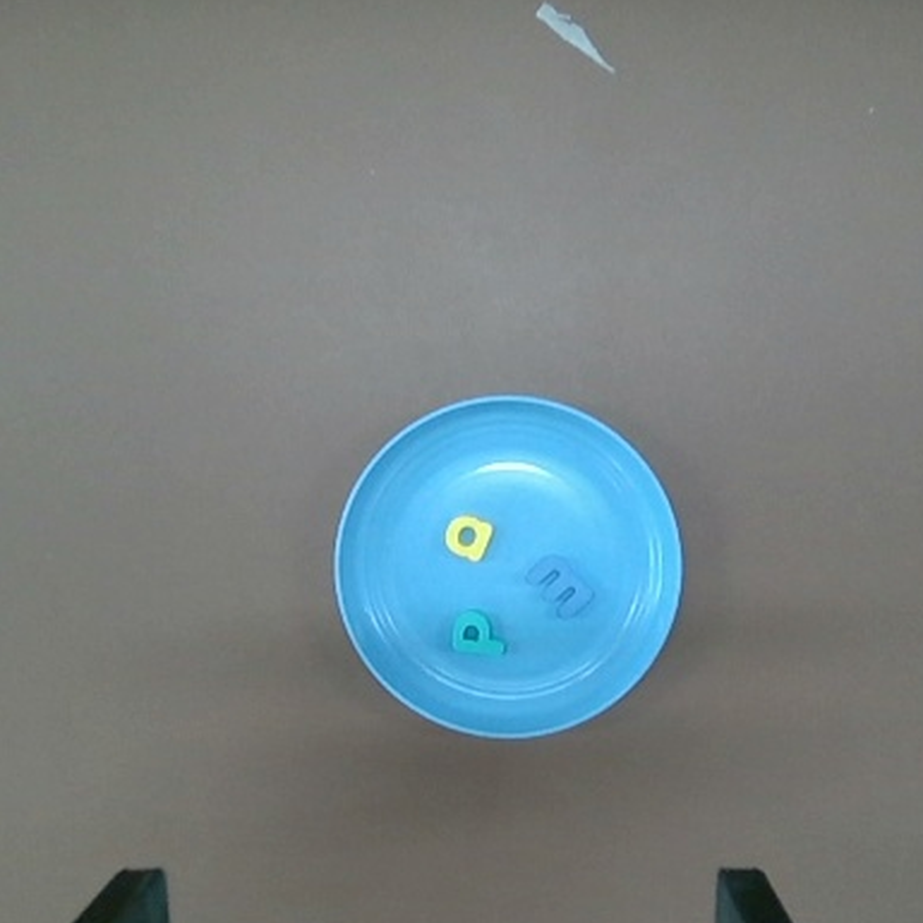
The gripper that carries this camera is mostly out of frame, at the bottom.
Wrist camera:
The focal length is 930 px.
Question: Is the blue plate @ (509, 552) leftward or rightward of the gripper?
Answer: right

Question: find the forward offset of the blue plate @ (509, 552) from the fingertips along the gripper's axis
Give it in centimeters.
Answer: 39.1 centimeters

